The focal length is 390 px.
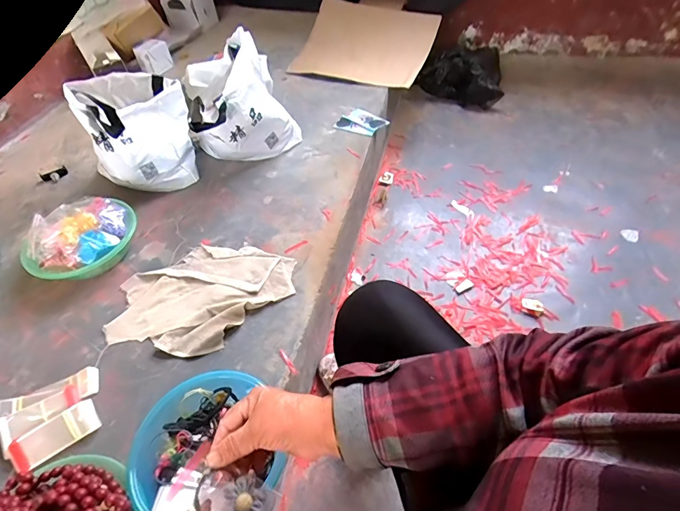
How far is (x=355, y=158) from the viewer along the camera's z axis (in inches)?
45.36

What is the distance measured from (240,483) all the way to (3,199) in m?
1.211

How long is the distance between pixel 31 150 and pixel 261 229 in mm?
932

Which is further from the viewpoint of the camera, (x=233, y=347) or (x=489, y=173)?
(x=489, y=173)

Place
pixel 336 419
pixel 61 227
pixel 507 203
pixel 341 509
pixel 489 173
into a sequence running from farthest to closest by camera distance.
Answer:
pixel 489 173, pixel 507 203, pixel 61 227, pixel 341 509, pixel 336 419

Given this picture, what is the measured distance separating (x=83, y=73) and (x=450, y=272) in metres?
1.576

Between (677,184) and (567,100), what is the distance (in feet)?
1.863

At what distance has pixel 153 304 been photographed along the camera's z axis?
0.839 metres

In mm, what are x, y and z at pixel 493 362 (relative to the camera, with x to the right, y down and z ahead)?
(136, 95, 348)

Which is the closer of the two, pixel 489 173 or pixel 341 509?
pixel 341 509

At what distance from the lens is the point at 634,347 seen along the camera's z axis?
0.255 m

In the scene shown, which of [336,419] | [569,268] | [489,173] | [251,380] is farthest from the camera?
[489,173]

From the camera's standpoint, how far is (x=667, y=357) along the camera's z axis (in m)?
0.222

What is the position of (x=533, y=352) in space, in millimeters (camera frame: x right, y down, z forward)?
(166, 82, 335)

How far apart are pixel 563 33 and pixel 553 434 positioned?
6.975 feet

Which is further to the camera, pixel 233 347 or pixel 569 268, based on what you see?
pixel 569 268

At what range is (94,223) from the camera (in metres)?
0.865

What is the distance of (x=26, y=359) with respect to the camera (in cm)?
77.5

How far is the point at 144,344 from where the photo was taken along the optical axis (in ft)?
2.538

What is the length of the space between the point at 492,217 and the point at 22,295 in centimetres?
125.9

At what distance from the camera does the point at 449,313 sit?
991 millimetres

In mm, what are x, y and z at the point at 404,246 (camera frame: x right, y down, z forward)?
(192, -26, 1161)

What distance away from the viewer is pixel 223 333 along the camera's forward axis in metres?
0.769
